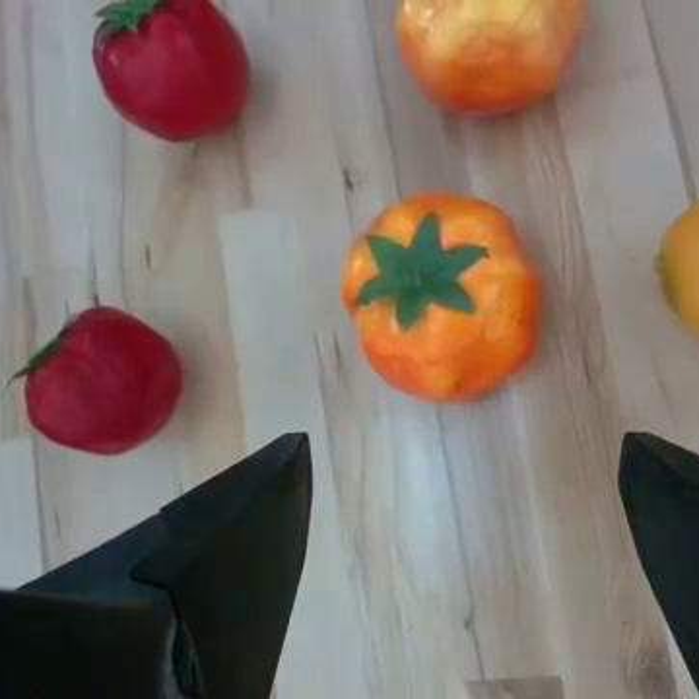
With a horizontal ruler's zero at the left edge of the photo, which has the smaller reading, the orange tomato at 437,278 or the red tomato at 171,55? the red tomato
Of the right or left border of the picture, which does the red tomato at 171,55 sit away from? right
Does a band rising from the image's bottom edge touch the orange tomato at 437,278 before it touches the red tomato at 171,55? yes
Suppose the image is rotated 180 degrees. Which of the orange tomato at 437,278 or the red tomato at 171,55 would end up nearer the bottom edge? the red tomato
